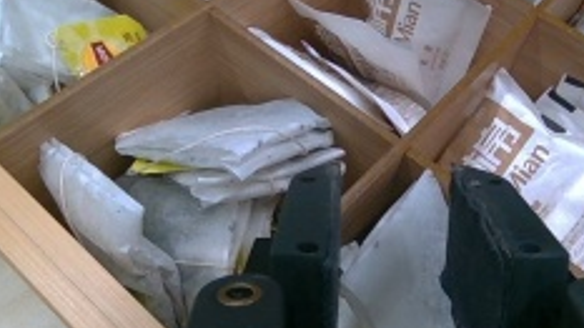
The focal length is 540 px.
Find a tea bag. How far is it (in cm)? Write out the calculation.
Location: (101, 211)
Endpoints: (41, 153), (182, 295)
Span in pixels = sqrt((182 - 41)**2 + (295 - 153)**2) = 200 px
Real span ~ 4.8 cm
Depth = focal length * real span / span in pixels = 540 * 4.8 / 200 = 13.0 cm
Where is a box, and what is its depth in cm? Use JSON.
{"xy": [201, 66], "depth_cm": 16.3}
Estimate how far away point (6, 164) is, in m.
0.126
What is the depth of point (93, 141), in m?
0.144
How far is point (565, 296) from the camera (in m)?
0.072
